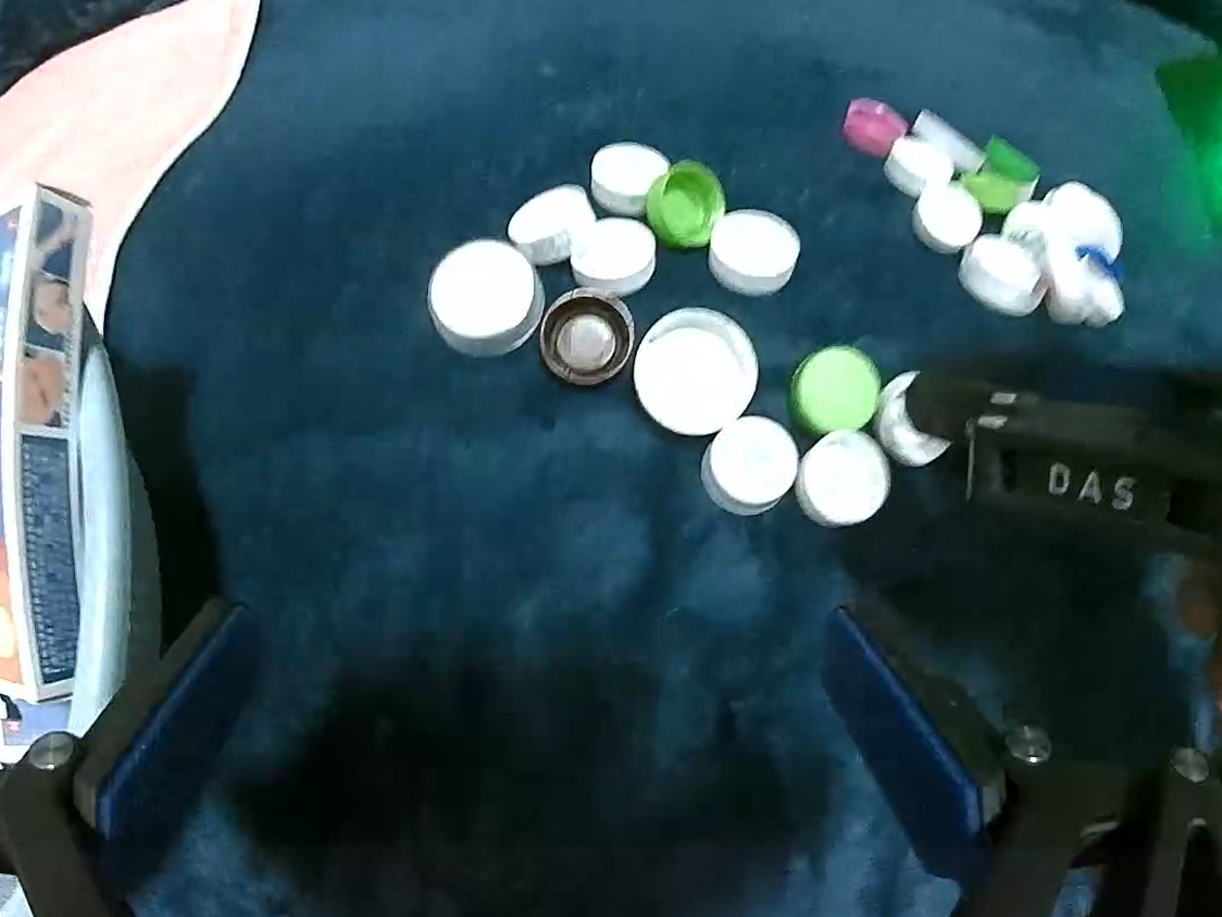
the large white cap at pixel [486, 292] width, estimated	1.6 in
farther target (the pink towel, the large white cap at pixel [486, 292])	The pink towel
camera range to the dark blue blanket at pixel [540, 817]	6.9 in
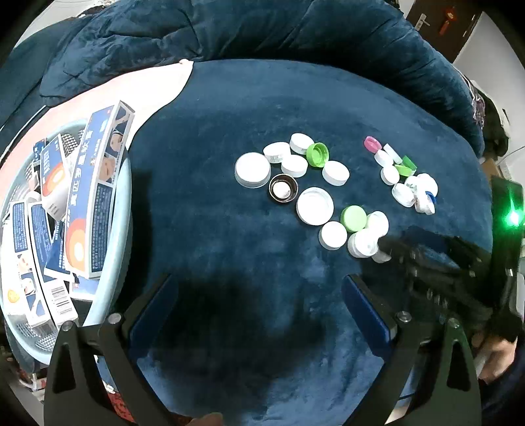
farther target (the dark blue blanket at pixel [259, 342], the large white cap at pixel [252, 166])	The large white cap
